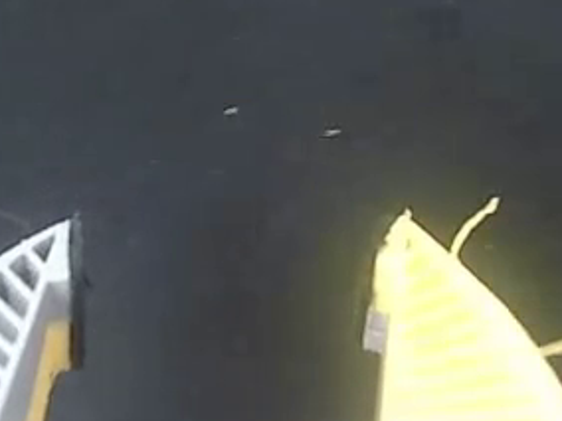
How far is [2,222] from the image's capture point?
21.2 cm

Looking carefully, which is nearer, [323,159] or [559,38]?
[323,159]

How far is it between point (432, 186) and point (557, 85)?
1.93 inches

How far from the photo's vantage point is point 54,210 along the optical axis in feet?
0.705

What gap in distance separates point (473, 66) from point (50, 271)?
167 mm

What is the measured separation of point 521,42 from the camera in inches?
10.12

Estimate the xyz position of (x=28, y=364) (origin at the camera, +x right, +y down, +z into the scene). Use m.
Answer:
(-0.029, 0.018, 0.102)

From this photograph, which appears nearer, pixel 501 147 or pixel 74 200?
pixel 74 200

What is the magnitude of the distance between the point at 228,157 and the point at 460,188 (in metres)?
0.059

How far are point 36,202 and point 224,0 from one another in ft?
0.263

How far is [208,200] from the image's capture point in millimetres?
222

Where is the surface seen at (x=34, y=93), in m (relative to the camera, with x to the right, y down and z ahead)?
(-0.064, -0.030, 0.229)

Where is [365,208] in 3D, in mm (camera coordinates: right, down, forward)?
(21, -1, 229)

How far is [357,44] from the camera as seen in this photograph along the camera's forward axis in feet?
0.818

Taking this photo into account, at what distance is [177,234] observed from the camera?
0.713ft

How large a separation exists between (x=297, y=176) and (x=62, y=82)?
0.067 meters

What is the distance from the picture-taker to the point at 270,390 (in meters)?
0.206

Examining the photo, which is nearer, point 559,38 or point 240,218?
point 240,218

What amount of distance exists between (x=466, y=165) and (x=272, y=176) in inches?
1.98

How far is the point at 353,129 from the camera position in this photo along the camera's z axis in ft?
0.780

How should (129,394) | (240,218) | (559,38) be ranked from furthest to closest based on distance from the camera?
(559,38), (240,218), (129,394)

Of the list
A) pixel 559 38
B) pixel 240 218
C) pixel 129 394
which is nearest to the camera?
pixel 129 394

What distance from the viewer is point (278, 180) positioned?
0.749 ft
